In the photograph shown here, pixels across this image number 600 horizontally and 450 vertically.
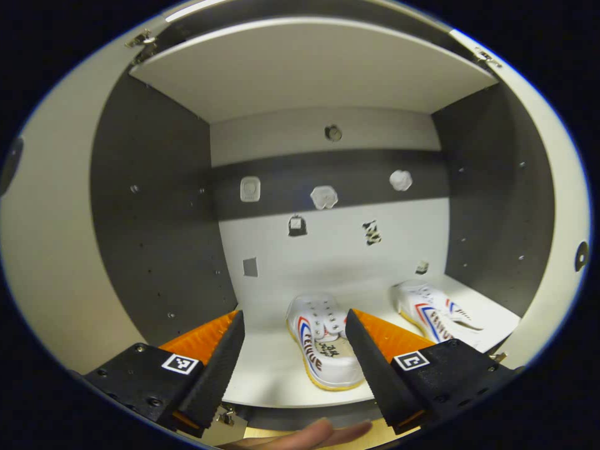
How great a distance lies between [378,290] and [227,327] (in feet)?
1.115

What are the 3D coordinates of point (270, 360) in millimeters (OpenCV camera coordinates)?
(-38, 206, 209)

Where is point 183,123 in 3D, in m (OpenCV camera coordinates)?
(-0.168, -0.171, 0.221)

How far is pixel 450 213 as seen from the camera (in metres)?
0.336

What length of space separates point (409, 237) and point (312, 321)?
0.255 meters

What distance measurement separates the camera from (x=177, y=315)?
0.581 feet

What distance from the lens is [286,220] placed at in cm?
34.0

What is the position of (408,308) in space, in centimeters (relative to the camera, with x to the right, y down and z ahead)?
(16.9, 14.4, 25.1)

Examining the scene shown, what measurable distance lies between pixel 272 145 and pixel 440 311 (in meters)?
0.386

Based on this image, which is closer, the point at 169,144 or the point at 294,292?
the point at 169,144

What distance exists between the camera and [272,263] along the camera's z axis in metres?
0.357

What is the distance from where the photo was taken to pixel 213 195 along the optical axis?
0.327 metres

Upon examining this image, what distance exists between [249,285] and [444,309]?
341 mm

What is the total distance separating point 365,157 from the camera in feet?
1.050

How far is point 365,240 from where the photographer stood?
1.144ft

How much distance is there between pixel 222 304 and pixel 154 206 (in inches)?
8.77

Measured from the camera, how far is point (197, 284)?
24.1 centimetres

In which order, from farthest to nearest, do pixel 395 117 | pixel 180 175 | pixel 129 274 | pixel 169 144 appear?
pixel 395 117 > pixel 180 175 > pixel 169 144 > pixel 129 274

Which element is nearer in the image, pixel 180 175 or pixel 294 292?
pixel 180 175

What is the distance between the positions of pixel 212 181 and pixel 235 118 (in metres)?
0.142

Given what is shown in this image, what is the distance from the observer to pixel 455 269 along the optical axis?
325mm

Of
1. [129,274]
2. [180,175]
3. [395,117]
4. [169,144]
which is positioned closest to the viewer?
[129,274]

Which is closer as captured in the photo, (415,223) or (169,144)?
(169,144)
